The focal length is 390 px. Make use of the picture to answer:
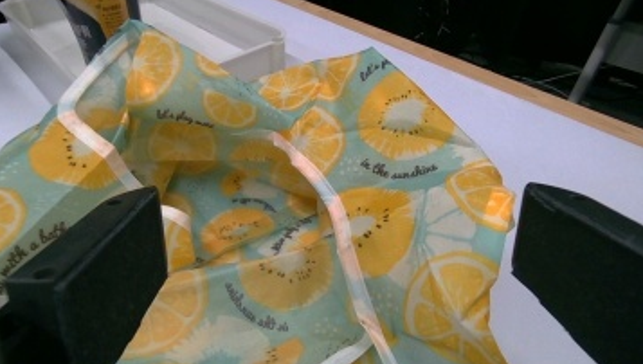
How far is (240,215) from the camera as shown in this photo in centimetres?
26.0

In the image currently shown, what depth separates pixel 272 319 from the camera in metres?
0.176

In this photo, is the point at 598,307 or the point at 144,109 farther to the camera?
the point at 144,109

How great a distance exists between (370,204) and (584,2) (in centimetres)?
199.2

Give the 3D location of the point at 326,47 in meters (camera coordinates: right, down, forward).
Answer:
(0.006, -0.163, 0.472)

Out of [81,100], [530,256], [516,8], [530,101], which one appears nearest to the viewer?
[530,256]

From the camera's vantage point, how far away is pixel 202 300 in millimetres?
175

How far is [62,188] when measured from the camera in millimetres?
159

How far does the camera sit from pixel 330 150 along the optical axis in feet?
0.626

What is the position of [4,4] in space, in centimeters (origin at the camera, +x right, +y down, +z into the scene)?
(-38.6, -21.6, 45.3)

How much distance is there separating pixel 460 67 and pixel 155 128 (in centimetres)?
38.1

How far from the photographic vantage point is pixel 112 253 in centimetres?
6.8

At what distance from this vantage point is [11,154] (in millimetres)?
171

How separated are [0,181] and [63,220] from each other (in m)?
0.031

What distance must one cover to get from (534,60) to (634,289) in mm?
2135

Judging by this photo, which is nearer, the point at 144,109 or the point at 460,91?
the point at 144,109

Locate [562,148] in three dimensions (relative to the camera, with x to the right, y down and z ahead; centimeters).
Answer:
(20.5, -2.9, 34.0)

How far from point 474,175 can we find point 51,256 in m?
0.136

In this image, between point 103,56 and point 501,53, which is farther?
point 501,53

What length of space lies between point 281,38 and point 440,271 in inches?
13.01

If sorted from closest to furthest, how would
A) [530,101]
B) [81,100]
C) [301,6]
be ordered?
[81,100] < [530,101] < [301,6]

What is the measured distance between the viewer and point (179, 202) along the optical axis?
0.261 metres

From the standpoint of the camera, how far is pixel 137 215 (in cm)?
7.7
